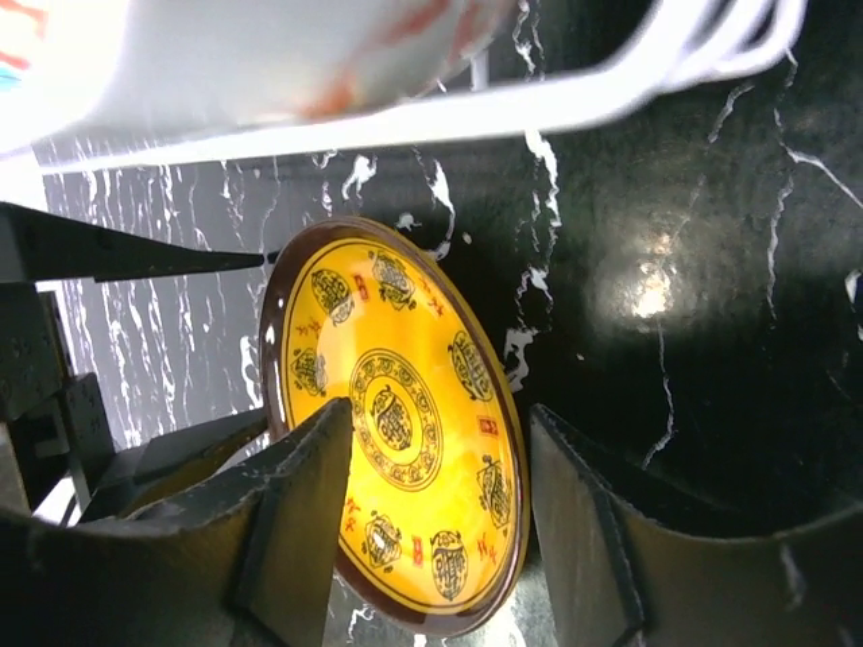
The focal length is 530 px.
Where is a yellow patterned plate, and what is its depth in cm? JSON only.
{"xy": [367, 324], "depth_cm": 19.2}
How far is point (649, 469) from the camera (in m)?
0.133
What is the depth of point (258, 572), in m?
0.071
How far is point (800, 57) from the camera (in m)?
0.095
